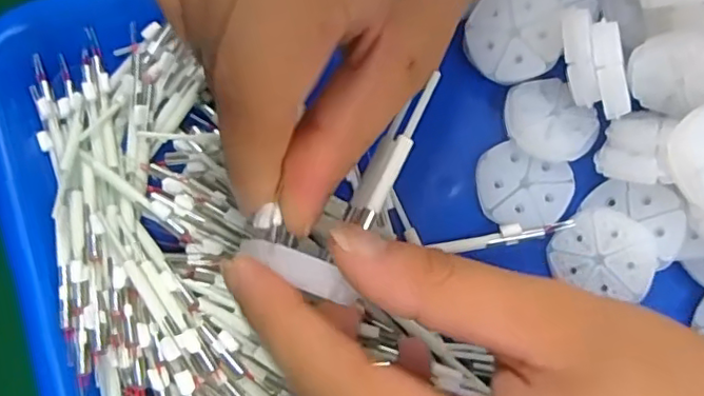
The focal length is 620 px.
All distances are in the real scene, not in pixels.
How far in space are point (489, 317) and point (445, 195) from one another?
0.11 metres

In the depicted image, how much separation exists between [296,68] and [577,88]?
136 mm

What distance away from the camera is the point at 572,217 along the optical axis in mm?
245

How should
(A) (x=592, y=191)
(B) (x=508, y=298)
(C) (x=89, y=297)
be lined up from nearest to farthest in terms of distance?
(B) (x=508, y=298) < (C) (x=89, y=297) < (A) (x=592, y=191)

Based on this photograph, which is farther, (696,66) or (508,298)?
(696,66)

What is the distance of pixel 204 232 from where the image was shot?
0.780 feet

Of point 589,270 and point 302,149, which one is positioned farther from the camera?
point 589,270

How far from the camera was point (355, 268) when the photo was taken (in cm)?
15.5

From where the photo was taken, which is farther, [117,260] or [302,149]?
[117,260]

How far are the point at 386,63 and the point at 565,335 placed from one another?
0.09 meters

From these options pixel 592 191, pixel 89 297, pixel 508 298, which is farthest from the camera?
pixel 592 191

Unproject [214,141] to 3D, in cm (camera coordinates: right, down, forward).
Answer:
(-5.5, -2.2, 24.7)

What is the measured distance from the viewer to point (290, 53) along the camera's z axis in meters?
0.15

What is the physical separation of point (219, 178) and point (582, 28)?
15.1 centimetres

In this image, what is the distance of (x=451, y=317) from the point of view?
156mm

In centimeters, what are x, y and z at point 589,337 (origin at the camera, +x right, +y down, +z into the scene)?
(5.8, 3.4, 15.3)

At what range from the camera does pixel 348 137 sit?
0.18 m

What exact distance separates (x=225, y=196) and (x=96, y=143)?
0.197 ft

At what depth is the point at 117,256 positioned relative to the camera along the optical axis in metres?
0.23

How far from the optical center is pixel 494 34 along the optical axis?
10.03 inches

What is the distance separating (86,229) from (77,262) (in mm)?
15

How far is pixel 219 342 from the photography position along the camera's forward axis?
8.62 inches

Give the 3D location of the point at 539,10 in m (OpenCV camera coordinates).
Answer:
(0.075, -0.075, 0.248)
